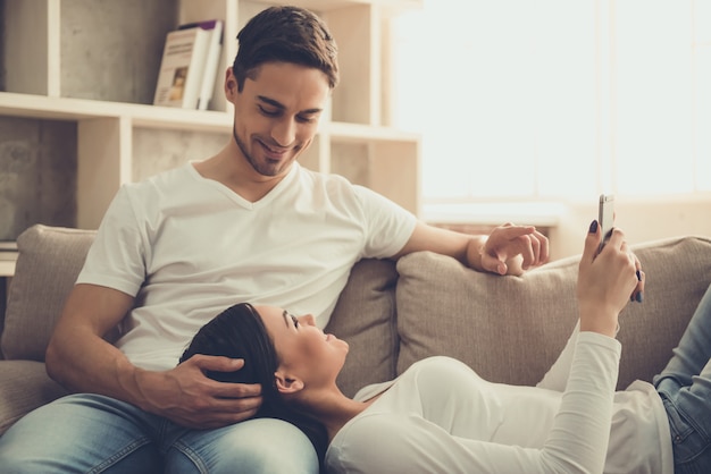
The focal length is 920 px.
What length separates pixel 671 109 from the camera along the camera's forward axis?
3.55m

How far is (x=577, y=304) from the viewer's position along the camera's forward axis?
2012mm

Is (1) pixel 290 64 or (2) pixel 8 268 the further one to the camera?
(2) pixel 8 268

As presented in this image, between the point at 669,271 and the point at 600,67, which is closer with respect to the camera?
the point at 669,271

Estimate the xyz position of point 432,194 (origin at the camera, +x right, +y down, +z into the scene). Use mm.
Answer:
(370, -206, 4453)

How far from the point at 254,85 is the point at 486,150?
243 centimetres

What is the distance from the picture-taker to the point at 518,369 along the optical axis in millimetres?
1983

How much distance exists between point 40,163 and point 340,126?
3.26 feet

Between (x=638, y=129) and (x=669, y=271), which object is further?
(x=638, y=129)

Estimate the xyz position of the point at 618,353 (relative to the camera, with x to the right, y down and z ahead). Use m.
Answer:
(0.45, 0.20, 1.57)

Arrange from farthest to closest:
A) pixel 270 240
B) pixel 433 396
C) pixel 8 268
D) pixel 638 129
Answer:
pixel 638 129, pixel 8 268, pixel 270 240, pixel 433 396

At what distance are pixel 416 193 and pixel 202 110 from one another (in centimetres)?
93

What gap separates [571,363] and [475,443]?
273mm

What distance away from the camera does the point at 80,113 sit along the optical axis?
2.71 meters

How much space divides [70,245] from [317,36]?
754 millimetres

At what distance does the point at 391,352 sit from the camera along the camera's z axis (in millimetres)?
2107

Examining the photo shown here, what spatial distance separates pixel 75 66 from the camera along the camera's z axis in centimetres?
291

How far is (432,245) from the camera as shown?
2170 mm

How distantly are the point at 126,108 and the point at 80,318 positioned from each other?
42.5 inches

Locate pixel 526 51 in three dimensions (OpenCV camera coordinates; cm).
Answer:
(76, -83, 410)

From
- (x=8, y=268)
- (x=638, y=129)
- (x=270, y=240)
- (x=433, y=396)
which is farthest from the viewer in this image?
(x=638, y=129)

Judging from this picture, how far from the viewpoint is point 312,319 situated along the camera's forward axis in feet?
5.78

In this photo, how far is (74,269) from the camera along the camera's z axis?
212 cm
